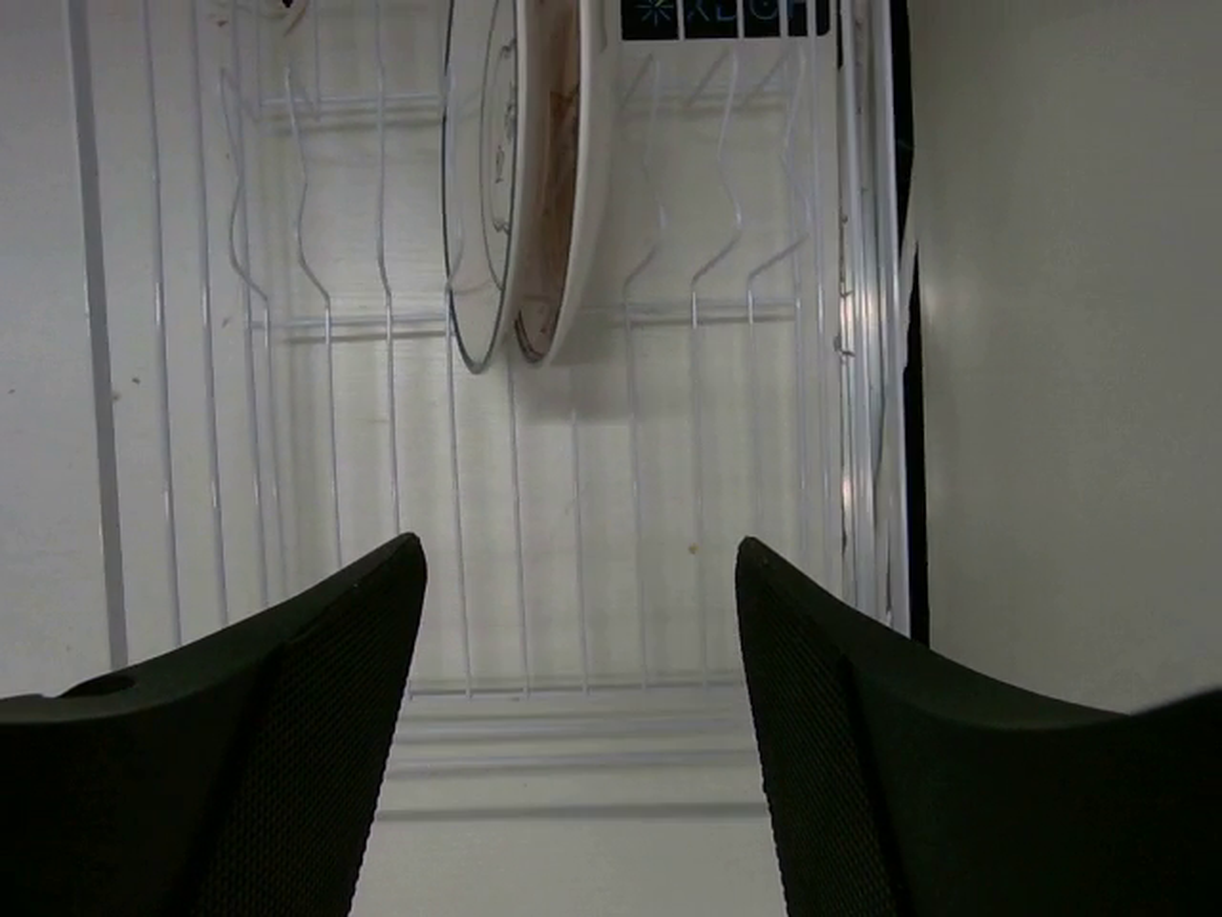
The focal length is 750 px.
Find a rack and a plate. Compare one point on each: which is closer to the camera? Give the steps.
Rack: pixel (291, 411), depth: about 39.9 cm
Plate: pixel (562, 144), depth: about 22.8 cm
Compare the depths: 22.8 < 39.9
Closer to the camera: plate
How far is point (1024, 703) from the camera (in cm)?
7.1
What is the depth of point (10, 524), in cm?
40.4
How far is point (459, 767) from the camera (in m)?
0.40
